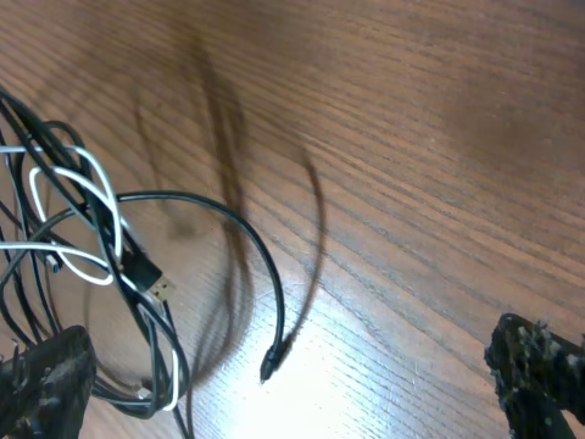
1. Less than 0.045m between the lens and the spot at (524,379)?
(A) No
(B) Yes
(A) No
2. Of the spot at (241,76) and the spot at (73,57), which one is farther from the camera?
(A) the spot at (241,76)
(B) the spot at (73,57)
(B) the spot at (73,57)
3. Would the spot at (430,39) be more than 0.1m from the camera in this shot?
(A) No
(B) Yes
(B) Yes
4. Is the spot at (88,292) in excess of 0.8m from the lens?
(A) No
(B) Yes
(A) No
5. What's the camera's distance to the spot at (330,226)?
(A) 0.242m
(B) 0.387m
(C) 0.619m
(A) 0.242m
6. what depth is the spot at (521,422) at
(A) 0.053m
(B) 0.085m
(B) 0.085m
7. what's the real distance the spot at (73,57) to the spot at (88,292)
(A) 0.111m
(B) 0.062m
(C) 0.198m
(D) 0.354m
(C) 0.198m
